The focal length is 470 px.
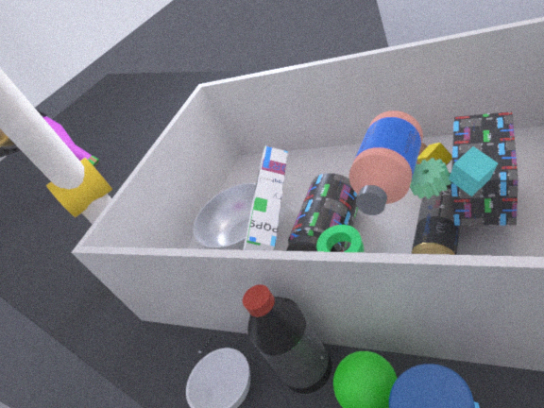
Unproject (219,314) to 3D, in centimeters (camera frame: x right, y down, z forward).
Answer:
(-7.0, 14.8, 62.6)

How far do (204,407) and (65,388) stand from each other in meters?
1.479

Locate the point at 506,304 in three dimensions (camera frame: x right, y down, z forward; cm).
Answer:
(20.4, 8.8, 40.3)

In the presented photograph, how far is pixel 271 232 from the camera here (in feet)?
2.088

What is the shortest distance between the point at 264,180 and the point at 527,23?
1.335 feet

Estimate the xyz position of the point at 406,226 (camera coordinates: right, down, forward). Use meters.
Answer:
(0.191, 0.032, 0.660)

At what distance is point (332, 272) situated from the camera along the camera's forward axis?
45.9 cm

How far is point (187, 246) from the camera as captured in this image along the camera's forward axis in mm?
824

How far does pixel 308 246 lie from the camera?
1.996 feet

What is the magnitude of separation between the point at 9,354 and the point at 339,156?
6.272ft

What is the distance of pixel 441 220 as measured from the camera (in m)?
0.576

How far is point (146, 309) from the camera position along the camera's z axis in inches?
27.58

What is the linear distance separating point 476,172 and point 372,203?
11.3 cm

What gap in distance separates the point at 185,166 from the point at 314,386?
1.465 ft

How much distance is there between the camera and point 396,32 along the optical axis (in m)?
1.797

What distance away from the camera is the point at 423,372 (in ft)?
1.319

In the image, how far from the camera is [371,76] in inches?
28.80
